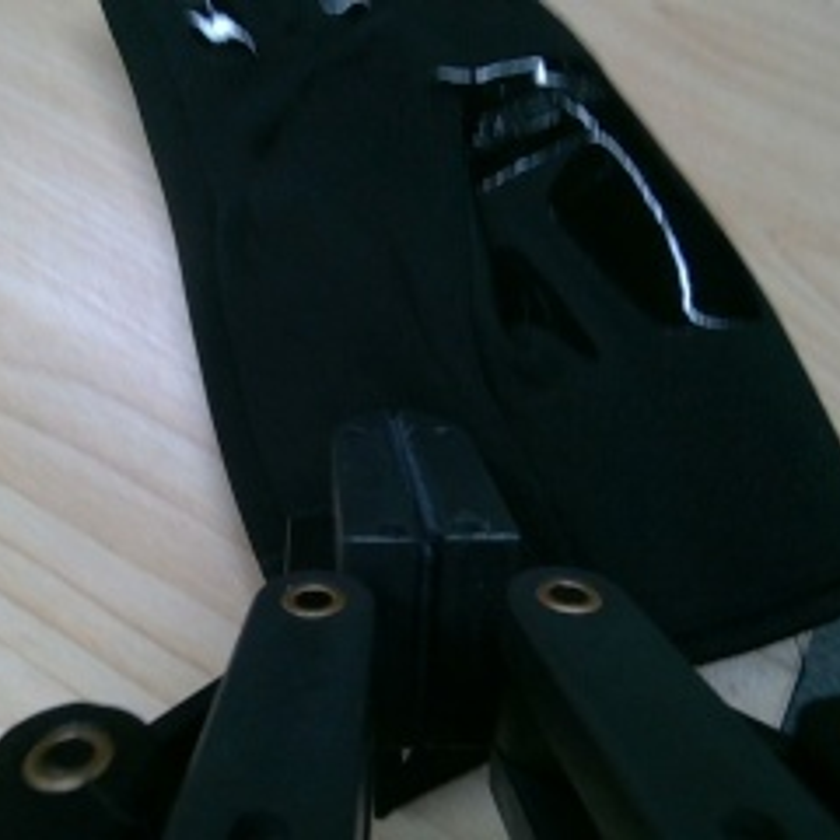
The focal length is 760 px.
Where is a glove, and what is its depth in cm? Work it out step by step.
Position in the image: (460, 260)
Edges: (208, 383), (729, 245)
Size in pixels = sqrt((729 - 208)^2 + (383 - 245)^2) = 539 px
Real size ≈ 10.4 cm
Distance = focal length * real size / size in pixels = 760 * 10.4 / 539 = 14.7 cm
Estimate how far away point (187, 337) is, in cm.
14.1
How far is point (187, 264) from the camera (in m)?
0.145
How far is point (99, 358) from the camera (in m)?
0.140
